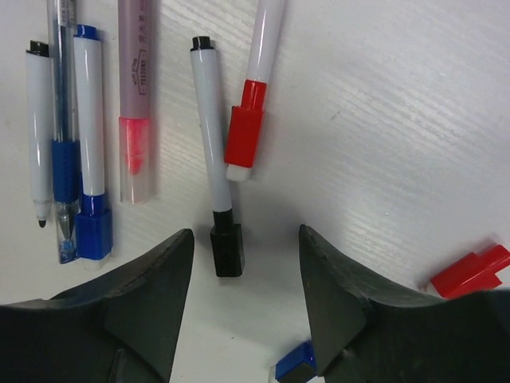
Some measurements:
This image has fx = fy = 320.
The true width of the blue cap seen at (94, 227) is 16 mm.
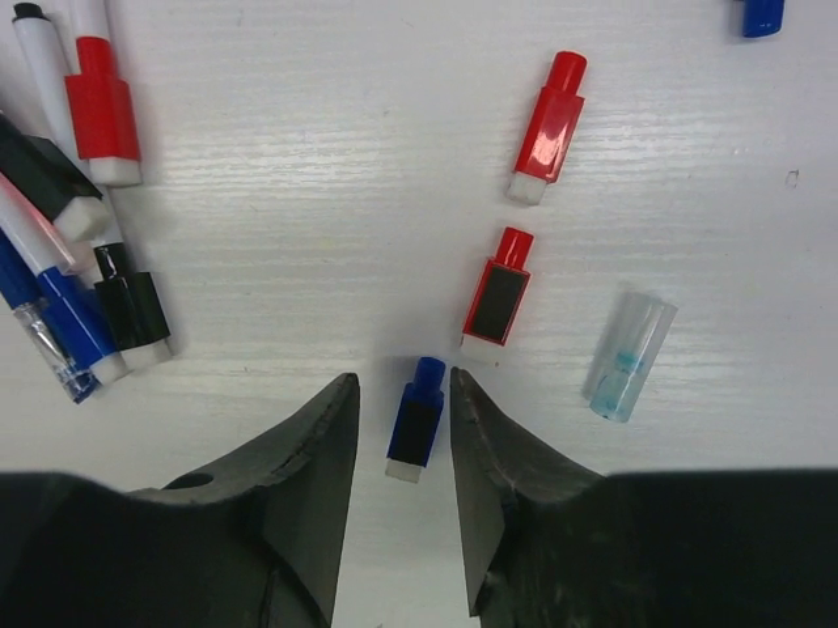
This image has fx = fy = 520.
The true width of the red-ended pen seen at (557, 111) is 12 mm.
